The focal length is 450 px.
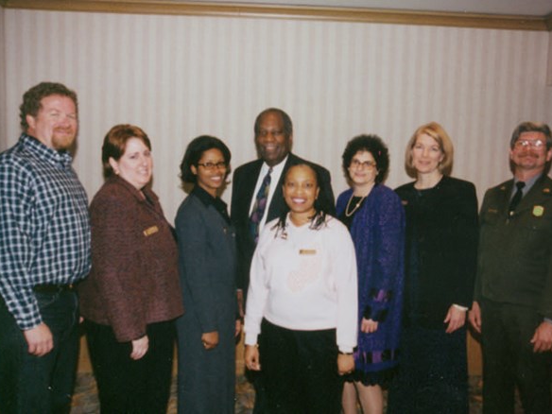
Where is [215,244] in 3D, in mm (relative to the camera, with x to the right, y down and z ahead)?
(-299, 186, 2252)

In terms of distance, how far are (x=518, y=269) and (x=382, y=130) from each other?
1.72 meters

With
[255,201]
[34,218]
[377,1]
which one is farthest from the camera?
[377,1]

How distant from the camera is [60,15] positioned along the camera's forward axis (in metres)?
3.46

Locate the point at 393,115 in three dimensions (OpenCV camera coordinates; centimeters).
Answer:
(96, -75, 369)

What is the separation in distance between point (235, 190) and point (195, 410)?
1286 mm

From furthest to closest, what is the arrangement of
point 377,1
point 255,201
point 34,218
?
point 377,1, point 255,201, point 34,218

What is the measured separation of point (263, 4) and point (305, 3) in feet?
1.08

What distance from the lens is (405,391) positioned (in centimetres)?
249

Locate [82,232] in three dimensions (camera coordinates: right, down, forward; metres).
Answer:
(-0.82, 0.11, 1.93)

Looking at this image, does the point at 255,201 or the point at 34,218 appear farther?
the point at 255,201

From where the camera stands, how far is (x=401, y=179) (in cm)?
375

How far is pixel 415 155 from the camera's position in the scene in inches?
95.8

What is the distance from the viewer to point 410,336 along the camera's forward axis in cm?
242

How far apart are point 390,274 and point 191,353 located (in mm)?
1059

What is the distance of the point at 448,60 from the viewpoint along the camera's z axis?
3656 mm

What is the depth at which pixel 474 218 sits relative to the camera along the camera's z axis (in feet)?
7.70

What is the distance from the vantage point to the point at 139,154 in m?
2.07

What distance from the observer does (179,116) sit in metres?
3.59

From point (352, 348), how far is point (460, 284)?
0.73 metres

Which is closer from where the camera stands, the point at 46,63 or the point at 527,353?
the point at 527,353

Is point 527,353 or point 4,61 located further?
point 4,61

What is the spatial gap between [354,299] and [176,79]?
93.5 inches
